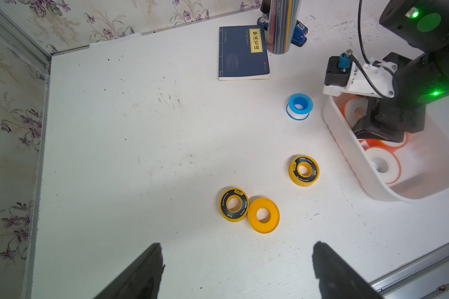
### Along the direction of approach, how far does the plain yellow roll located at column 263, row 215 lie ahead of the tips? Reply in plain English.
Along where the gripper points, the separation between its tips and the plain yellow roll located at column 263, row 215 is 17.5 cm.

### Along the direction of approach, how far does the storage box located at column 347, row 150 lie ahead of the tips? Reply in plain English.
Along where the gripper points, the separation between its tips and the storage box located at column 347, row 150 is 24.5 cm.

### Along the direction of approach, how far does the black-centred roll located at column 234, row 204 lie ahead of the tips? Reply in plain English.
Along where the gripper points, the separation between its tips and the black-centred roll located at column 234, row 204 is 18.6 cm.

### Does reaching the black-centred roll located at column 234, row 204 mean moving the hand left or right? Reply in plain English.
The side of the gripper that the black-centred roll located at column 234, row 204 is on is the left.

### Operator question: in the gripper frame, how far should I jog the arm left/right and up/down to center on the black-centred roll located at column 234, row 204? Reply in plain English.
The in-plane displacement from the gripper axis to the black-centred roll located at column 234, row 204 amounts to 1.8 cm left and 13.8 cm down.

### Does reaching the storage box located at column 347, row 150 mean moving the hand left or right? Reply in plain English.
To center on the storage box located at column 347, row 150, the arm must translate right.

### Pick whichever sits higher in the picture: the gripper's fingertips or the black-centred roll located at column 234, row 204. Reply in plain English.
In the picture, the black-centred roll located at column 234, row 204 appears higher than the gripper's fingertips.

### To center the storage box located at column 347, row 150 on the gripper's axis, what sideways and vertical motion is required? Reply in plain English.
The sideways and vertical offset from the gripper's axis to the storage box located at column 347, row 150 is 20.4 cm right and 6.3 cm down.

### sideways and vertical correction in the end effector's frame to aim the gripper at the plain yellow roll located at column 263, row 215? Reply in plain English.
To center the plain yellow roll located at column 263, row 215 on the tool axis, the gripper moves 3.6 cm right and 15.3 cm down.

